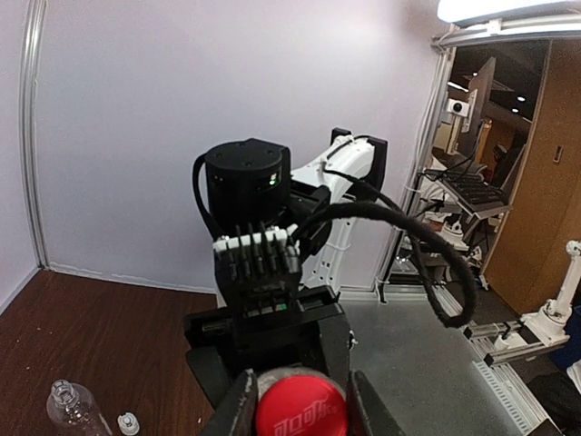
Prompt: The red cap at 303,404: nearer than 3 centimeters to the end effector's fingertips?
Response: yes

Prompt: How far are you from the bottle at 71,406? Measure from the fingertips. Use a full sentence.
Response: The distance from the fingertips to the bottle at 71,406 is 34.7 centimeters.

